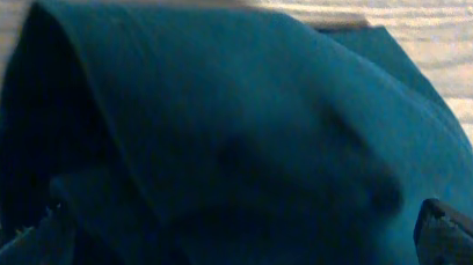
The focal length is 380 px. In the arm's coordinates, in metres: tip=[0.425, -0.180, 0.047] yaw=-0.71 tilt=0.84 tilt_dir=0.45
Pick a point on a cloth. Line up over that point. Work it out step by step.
Cloth: pixel (237, 135)
Spot straight below the gripper: (180, 212)
Offset right in the image ≈ 0.020 m
Offset up in the image ≈ 0.029 m
Image right, in the arm's axes = (cos(yaw), sin(yaw)) = (cos(-0.71), sin(-0.71)) = (0.758, -0.652)
Image up, in the arm's axes = (-sin(yaw), cos(yaw)) = (0.652, 0.758)
Move = offset right * image right + offset up * image up = 0.020 * (0.758, -0.652) + 0.029 * (0.652, 0.758) = (0.034, 0.009) m
Target = tip + move = (0.425, -0.180) + (0.034, 0.009) = (0.459, -0.171) m
Distance to move = sqrt(0.034^2 + 0.009^2) = 0.035 m
Lined up to begin with (within 0.02 m)? 0.035 >= 0.02, so no
